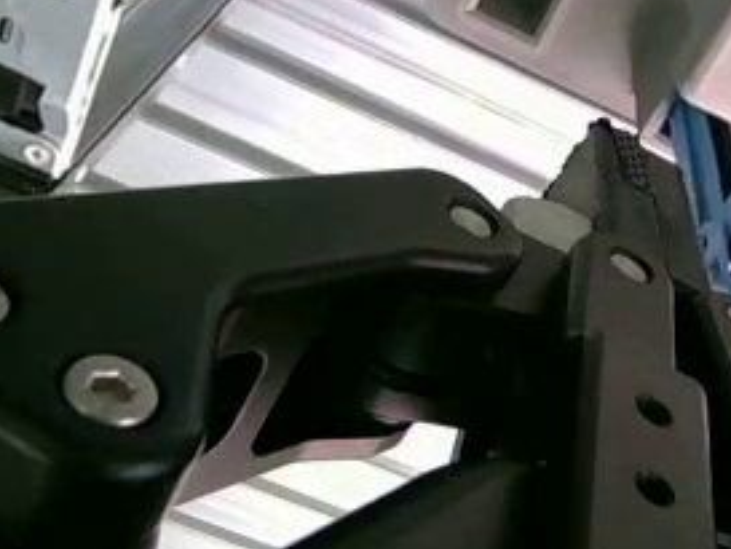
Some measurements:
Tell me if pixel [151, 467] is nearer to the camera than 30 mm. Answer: No.
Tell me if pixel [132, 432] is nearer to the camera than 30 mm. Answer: No.
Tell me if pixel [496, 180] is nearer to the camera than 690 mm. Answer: Yes.
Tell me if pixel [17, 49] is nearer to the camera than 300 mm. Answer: Yes.
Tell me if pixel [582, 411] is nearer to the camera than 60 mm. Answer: No.
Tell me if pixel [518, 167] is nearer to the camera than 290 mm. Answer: No.
